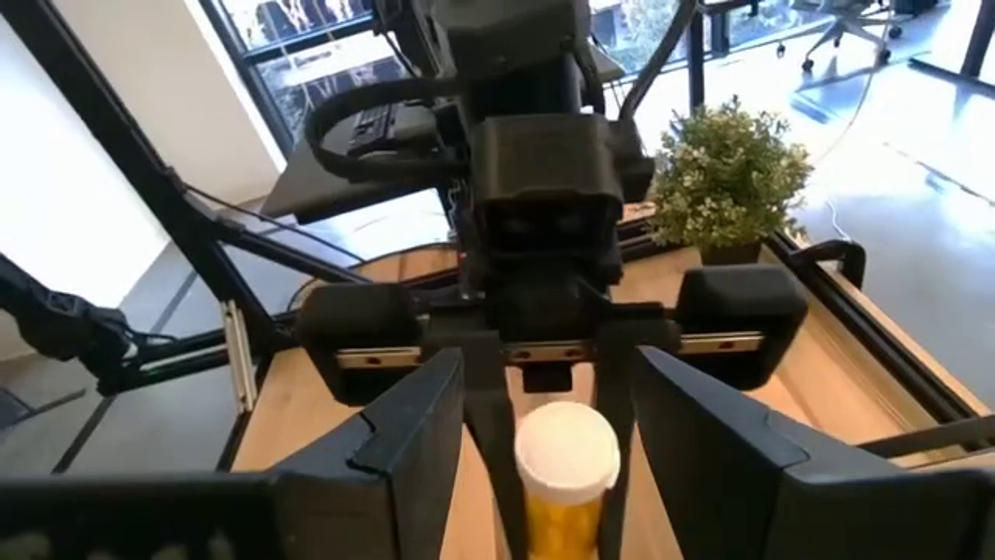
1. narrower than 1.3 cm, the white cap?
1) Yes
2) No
2
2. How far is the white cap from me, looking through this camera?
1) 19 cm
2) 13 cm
2
